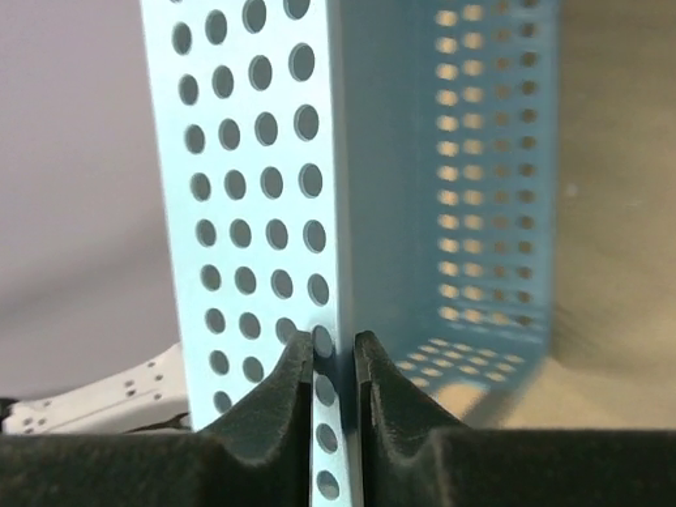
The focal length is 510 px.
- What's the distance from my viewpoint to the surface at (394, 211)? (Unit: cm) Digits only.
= 26.4
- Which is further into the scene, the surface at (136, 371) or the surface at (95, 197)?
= surface at (95, 197)
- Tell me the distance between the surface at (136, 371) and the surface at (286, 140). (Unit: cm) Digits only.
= 43.6
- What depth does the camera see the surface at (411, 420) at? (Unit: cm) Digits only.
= 8.0
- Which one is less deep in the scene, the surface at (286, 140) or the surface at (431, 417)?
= surface at (431, 417)
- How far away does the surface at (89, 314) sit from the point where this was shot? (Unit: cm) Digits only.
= 74.7
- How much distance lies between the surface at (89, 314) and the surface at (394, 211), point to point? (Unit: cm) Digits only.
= 63.3
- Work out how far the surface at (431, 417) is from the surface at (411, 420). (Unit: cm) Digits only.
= 0.4
